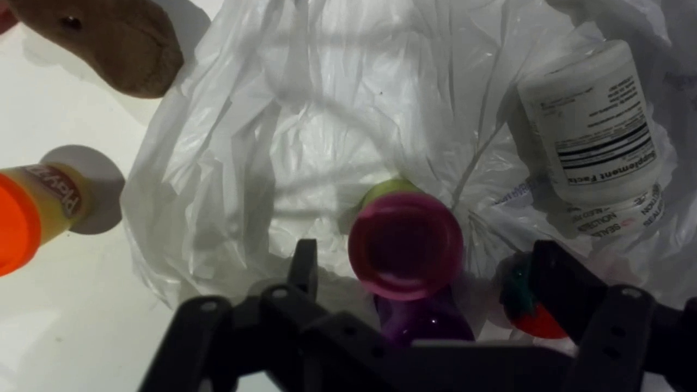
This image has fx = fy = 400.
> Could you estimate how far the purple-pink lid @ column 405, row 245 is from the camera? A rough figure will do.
About 18 cm.
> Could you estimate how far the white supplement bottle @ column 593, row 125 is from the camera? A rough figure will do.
About 17 cm.
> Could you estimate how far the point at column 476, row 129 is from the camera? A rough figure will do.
About 21 cm.
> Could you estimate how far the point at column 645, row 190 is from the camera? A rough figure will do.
About 18 cm.
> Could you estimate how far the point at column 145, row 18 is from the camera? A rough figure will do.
About 16 cm.
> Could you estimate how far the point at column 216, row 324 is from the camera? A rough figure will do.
About 10 cm.
